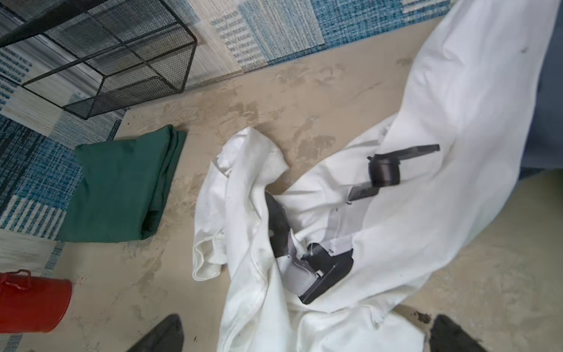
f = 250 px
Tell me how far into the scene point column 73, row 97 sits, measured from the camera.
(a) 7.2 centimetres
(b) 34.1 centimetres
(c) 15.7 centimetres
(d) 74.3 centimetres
(d) 74.3 centimetres
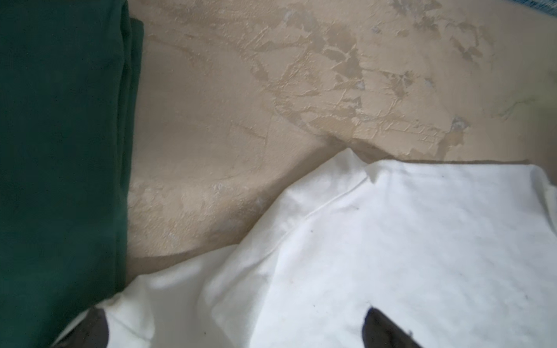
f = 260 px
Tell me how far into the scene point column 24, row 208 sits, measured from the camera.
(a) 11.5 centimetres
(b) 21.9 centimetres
(a) 11.5 centimetres
